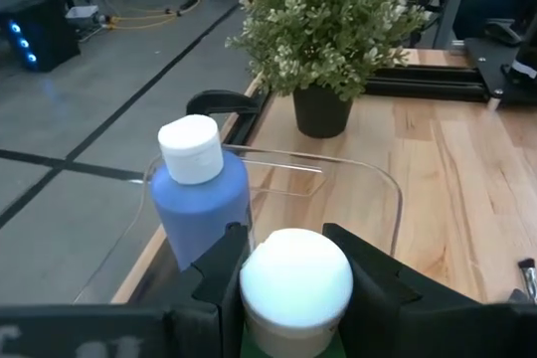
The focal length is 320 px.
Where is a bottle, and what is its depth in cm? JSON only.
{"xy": [201, 198], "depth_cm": 14.7}
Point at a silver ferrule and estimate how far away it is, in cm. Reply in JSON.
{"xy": [530, 274], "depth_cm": 25.3}
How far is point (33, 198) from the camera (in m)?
1.580
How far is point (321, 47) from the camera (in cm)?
30.0
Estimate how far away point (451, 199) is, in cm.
32.0
